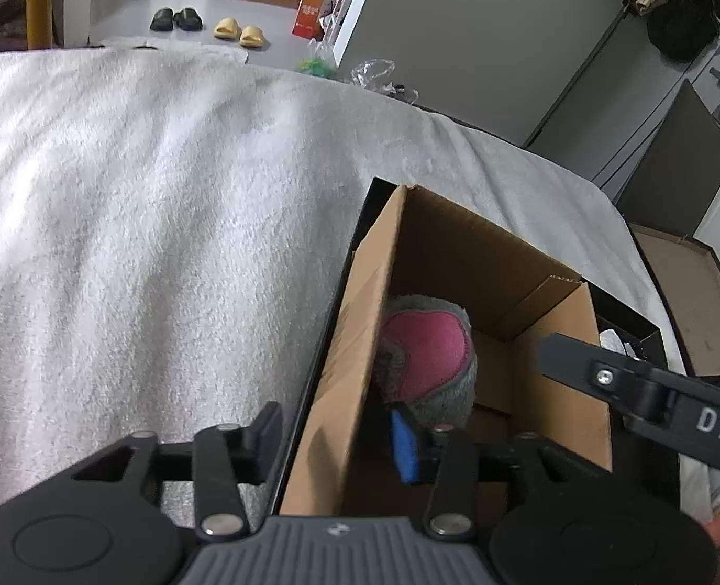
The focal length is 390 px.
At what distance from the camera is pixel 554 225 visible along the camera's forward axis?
0.480 meters

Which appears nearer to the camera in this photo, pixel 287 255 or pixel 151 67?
pixel 287 255

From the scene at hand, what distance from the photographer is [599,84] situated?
3.785 feet

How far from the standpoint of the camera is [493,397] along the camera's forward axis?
0.890ft

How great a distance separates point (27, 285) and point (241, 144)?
0.243 meters

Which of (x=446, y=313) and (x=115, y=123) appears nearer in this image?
(x=446, y=313)

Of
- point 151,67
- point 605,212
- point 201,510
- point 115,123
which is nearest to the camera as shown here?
point 201,510

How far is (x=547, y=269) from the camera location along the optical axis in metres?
0.251

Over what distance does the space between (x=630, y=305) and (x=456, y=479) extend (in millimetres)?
523

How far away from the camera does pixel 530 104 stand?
1414mm

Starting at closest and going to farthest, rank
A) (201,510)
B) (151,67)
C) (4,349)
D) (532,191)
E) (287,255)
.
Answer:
(201,510) < (4,349) < (287,255) < (151,67) < (532,191)

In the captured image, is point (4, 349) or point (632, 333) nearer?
point (4, 349)

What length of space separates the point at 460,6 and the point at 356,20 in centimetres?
37.6

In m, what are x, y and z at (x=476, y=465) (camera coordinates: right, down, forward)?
(0.027, 0.038, 0.079)

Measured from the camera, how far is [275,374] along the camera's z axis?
8.97 inches

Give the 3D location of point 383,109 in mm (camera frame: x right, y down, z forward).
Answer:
(34, -251, 490)

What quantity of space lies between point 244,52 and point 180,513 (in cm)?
167.7

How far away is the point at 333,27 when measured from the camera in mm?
1357

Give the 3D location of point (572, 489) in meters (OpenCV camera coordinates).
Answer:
(0.044, 0.039, 0.063)

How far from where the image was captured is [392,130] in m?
0.470

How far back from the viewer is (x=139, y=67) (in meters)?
0.381

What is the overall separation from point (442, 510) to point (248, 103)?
457 mm

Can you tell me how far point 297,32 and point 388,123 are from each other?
63.60 inches
